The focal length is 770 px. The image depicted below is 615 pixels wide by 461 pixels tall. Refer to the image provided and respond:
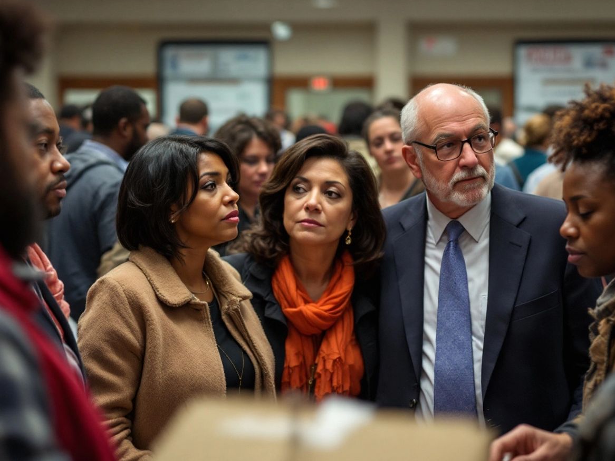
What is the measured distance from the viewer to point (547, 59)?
11982mm

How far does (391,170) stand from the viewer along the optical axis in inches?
175

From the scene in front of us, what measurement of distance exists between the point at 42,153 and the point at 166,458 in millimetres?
1446

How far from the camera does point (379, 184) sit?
4660mm

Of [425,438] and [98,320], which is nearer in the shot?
[425,438]

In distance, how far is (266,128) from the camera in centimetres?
438

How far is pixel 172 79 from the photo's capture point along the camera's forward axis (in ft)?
40.1

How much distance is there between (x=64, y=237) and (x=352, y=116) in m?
3.17

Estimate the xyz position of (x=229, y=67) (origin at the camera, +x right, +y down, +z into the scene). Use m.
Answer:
(-1.24, -2.58, 12.19)

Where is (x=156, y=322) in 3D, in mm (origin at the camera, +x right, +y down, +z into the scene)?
(-441, 267, 2242)

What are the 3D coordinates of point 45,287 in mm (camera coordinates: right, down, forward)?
(-661, 143, 1941)

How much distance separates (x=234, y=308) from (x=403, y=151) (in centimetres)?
89

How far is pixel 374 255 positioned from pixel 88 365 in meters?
1.07

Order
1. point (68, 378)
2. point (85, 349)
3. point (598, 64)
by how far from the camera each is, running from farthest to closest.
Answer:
point (598, 64), point (85, 349), point (68, 378)

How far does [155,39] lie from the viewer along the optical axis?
1218 centimetres

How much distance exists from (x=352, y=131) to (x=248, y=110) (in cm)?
625

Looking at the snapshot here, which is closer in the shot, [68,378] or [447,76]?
[68,378]

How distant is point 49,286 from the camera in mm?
2458

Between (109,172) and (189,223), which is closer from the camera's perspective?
(189,223)

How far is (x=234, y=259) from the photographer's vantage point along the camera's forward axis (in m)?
2.91

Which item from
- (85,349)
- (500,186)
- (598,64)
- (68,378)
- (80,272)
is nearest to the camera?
(68,378)

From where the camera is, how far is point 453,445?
3.73 ft

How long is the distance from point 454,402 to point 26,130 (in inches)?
67.2
